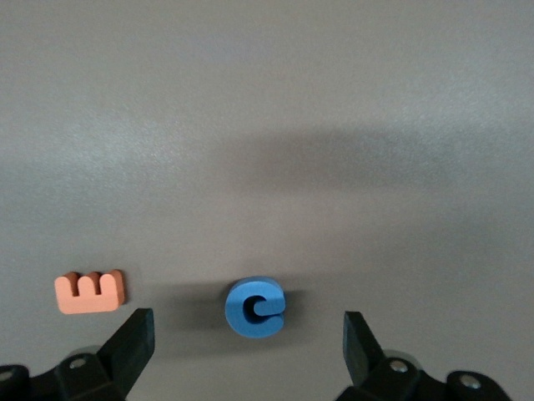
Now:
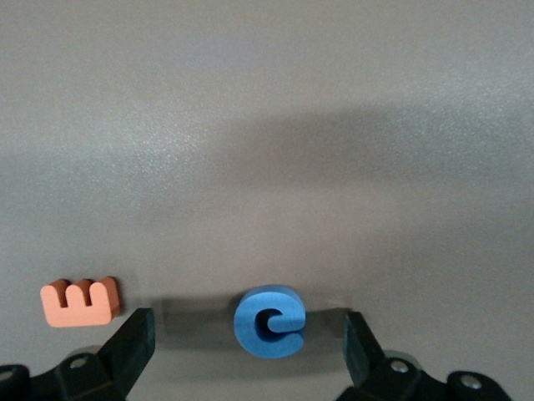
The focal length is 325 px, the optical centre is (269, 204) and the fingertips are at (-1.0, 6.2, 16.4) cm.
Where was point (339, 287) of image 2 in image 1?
[313, 278]
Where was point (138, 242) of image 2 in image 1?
[143, 240]
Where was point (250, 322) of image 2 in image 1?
[239, 307]
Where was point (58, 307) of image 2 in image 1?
[71, 296]
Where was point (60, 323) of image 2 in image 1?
[71, 310]
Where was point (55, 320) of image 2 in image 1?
[67, 307]
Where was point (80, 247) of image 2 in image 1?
[91, 244]
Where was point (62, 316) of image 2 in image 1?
[73, 304]
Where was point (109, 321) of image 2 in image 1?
[116, 308]
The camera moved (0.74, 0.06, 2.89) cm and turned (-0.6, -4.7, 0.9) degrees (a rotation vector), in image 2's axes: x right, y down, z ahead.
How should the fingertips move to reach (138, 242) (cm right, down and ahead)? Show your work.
In image 1: (143, 240)
Lens distortion: small
With the camera's turn undone = (143, 240) rotated by (0.6, 4.7, -0.9) degrees = (173, 237)
Shift in x = 173 - 138 = 35 px
Pixels from centre = 173 - 269 = -96 px
Depth = (focal length × move right - pixels from centre × move ahead) / shift = (325 × 0.74 - (-96) × 2.89) / 35 = (240.5 - (-277.44)) / 35 = 517.94 / 35 = 14.8 cm
Right of the camera = (x - centre x) × depth / focal length = (138 - 269) × 14.8 / 325 = -6.0 cm
Down from the camera = (y - centre y) × depth / focal length = (242 - 204) × 14.8 / 325 = 1.7 cm
Offset = (right, down, depth) - fingertips = (-6.0, 1.7, 14.8) - (-1.0, 6.2, 16.4) = (-5.0, -4.5, -1.6) cm
Between the fingers? no
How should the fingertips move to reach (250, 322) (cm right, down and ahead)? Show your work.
In image 1: (239, 307)
Lens distortion: small
With the camera's turn undone = (239, 307) rotated by (0.6, 4.7, -0.9) degrees = (267, 303)
Shift in y = 303 - 322 = -19 px
Pixels from centre = 303 - 204 = 99 px
Depth = (focal length × move down - pixels from centre × move ahead) / shift = (325 × 0.06 - 99 × 2.89) / (-19) = (19.5 - 286.11) / (-19) = -266.61 / (-19) = 14.0 cm
Right of the camera = (x - centre x) × depth / focal length = (250 - 269) × 14.0 / 325 = -0.8 cm
Down from the camera = (y - centre y) × depth / focal length = (322 - 204) × 14.0 / 325 = 5.1 cm
Offset = (right, down, depth) - fingertips = (-0.8, 5.1, 14.0) - (-1.0, 6.2, 16.4) = (0.2, -1.1, -2.4) cm
Between the fingers? maybe
